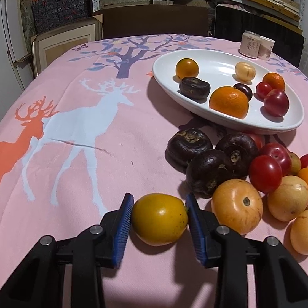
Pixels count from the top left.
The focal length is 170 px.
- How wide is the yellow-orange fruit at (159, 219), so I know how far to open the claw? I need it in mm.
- 36 mm
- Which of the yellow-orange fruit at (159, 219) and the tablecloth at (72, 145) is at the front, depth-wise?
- The closer one is the yellow-orange fruit.
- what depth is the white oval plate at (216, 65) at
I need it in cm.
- Maybe 30.4 cm.
